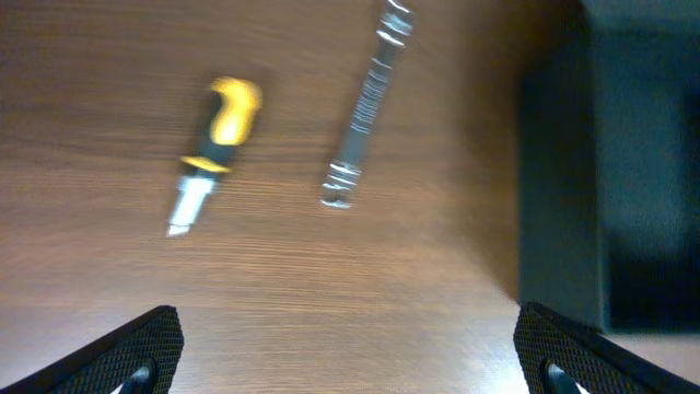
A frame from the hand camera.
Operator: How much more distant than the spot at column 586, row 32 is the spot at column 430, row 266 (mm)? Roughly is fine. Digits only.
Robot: 54
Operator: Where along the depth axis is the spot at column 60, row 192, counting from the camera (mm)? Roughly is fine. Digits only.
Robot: 258
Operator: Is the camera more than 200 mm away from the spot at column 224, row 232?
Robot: Yep
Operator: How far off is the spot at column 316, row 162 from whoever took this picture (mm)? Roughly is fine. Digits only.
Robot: 271
